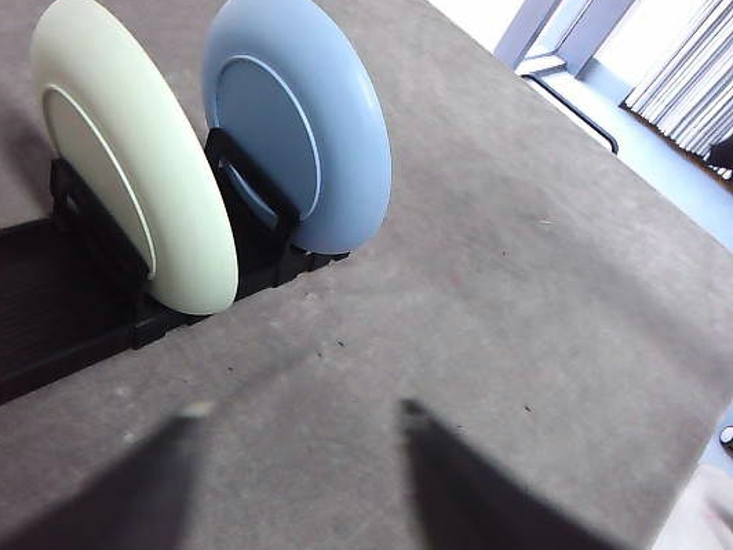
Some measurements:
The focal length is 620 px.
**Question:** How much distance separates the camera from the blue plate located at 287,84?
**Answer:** About 15.0 inches.

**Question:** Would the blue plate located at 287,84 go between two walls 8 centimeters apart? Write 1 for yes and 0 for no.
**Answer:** 0

